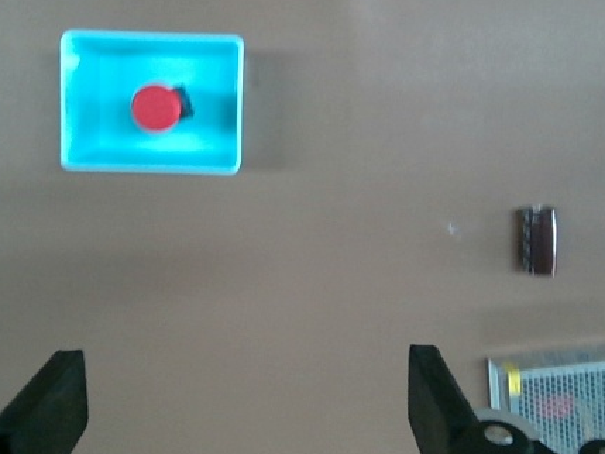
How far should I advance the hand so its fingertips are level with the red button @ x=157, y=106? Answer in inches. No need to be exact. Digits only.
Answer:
11
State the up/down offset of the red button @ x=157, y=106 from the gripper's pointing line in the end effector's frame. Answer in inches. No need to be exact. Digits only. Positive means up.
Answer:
3
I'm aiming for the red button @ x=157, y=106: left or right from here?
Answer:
left
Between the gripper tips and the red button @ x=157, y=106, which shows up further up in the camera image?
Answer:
the red button @ x=157, y=106
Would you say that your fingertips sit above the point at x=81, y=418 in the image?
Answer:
yes
